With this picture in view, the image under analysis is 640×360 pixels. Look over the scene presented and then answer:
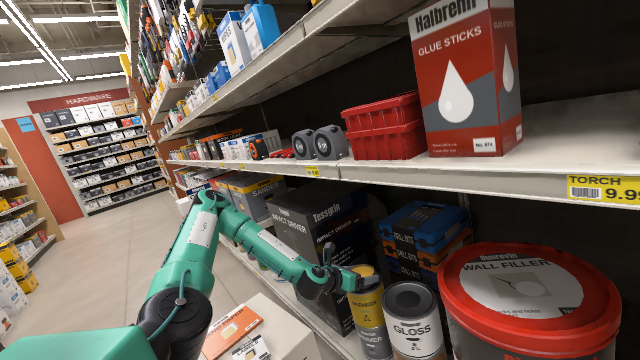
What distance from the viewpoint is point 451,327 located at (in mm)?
583

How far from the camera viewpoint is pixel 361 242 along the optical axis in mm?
1025

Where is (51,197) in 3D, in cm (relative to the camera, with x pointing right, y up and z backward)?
(-629.7, -41.0, -626.8)

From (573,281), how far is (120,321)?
2.360 metres

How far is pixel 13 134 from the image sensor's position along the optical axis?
5.866 m

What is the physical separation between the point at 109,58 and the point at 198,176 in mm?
6902

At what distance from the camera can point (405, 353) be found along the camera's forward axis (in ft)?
2.359

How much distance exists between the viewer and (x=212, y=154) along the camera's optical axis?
146.7 centimetres

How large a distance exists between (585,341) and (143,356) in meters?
0.623

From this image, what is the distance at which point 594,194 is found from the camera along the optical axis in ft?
0.806

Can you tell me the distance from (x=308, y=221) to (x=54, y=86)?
8.423 m

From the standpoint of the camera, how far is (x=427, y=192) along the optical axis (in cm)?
94.6

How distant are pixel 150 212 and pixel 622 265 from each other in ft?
19.286

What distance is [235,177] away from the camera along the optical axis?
161.6cm

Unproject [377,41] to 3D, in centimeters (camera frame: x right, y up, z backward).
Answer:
(16.6, 39.9, -77.0)

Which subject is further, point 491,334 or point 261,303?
point 261,303

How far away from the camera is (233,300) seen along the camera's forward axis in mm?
1696

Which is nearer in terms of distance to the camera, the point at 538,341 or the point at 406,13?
the point at 538,341

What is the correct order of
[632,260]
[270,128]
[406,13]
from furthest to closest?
[270,128] → [632,260] → [406,13]

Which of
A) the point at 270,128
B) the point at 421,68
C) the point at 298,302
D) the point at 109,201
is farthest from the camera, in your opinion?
the point at 109,201

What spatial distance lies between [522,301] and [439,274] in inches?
6.08

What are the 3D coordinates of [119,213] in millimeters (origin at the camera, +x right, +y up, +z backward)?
(-4326, -723, -5766)

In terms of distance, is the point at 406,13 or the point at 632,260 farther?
the point at 632,260
